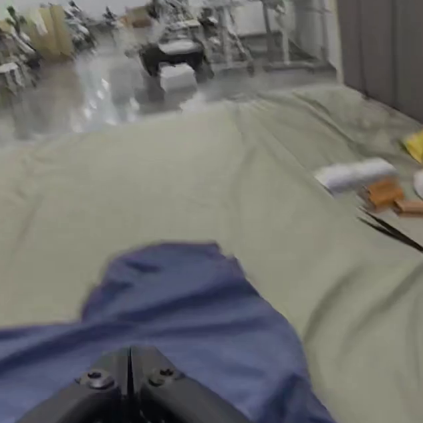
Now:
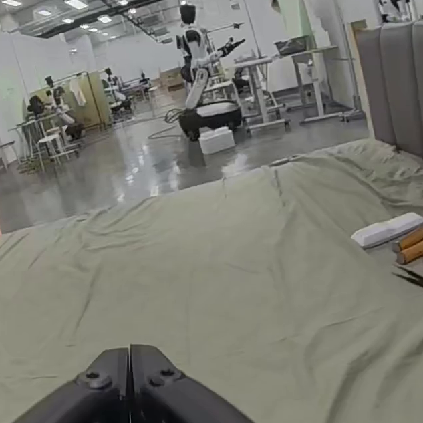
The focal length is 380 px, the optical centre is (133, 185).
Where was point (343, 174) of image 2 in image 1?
[308, 114]
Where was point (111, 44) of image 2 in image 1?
out of view
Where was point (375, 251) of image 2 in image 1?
[340, 194]
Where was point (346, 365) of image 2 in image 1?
[306, 315]
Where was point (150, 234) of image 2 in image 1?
[98, 162]
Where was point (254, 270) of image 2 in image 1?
[207, 204]
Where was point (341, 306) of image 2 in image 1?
[301, 249]
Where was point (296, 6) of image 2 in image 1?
out of view
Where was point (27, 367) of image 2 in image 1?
out of view
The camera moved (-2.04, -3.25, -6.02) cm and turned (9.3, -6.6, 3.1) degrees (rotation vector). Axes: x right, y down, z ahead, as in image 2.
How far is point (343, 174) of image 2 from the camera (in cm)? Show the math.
In image 1: (308, 114)
Lens distortion: too large to triangulate
Depth by eye ~ 91.4 cm
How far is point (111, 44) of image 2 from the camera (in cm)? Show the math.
In image 1: out of view, so can't triangulate
Depth by eye ~ 732.4 cm
